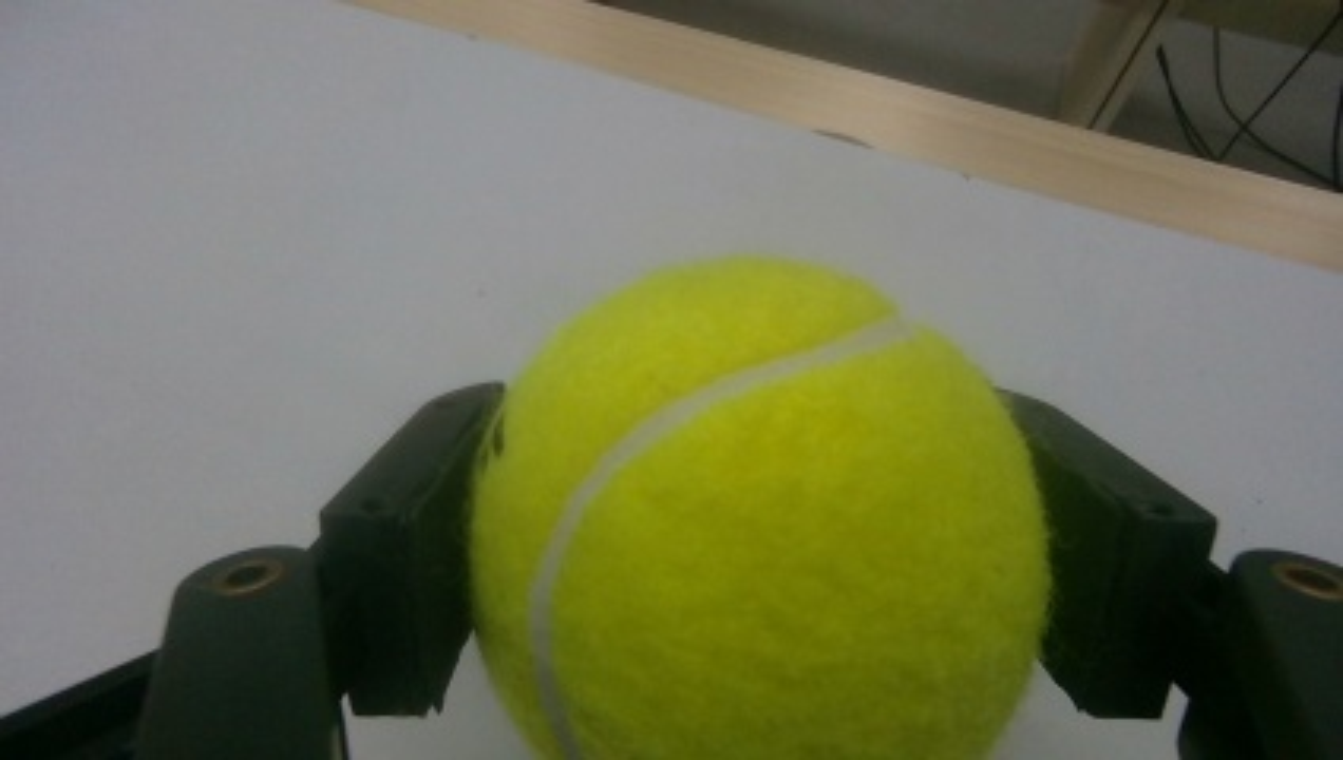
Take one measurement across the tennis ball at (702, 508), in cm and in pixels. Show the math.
Real size ≈ 5.8 cm
Opposite edges: (473, 508), (1040, 508)
Size in the image = 1040 − 473 = 567 px
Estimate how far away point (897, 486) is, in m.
0.06
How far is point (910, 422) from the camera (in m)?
0.06
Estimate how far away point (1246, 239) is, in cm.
26.8
